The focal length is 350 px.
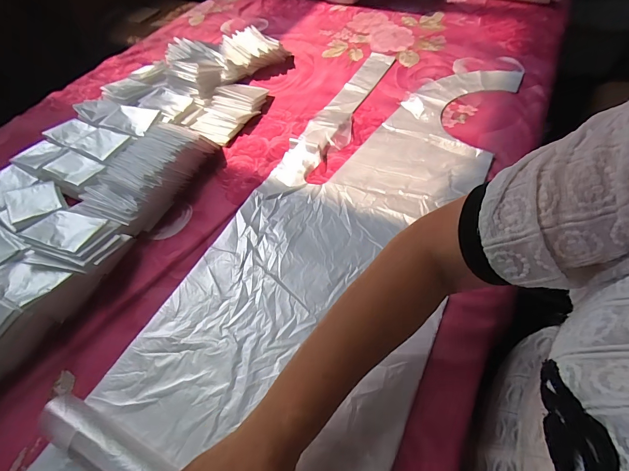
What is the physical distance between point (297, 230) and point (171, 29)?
71.7 cm

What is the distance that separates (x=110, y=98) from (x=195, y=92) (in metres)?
0.159

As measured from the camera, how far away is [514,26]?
765 millimetres

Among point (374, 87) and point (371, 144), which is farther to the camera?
point (374, 87)

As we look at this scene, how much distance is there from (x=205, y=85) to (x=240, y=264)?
39.1 cm

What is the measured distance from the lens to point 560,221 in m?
0.223

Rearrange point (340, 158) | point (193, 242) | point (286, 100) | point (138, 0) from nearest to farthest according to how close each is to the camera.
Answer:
1. point (193, 242)
2. point (340, 158)
3. point (286, 100)
4. point (138, 0)

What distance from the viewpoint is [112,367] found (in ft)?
1.249

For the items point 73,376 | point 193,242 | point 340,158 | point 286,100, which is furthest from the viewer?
point 286,100

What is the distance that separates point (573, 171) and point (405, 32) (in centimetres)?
71.4

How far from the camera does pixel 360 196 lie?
505 mm

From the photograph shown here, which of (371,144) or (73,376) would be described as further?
(371,144)

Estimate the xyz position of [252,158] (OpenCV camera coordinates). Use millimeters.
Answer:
(-103, -128, 575)

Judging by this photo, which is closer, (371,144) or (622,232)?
(622,232)

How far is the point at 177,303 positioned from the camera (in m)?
0.422

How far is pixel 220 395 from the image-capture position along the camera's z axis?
35.7 cm

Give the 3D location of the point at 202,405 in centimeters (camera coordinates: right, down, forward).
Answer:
(-11.4, 17.3, 35.4)

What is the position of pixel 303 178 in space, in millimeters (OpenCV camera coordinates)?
(-16, -88, 535)

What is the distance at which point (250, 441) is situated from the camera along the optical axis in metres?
0.267

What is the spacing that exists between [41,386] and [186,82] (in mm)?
526

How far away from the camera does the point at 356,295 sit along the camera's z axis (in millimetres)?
294

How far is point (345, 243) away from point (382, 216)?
6.6 centimetres

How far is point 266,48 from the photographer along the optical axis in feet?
2.308
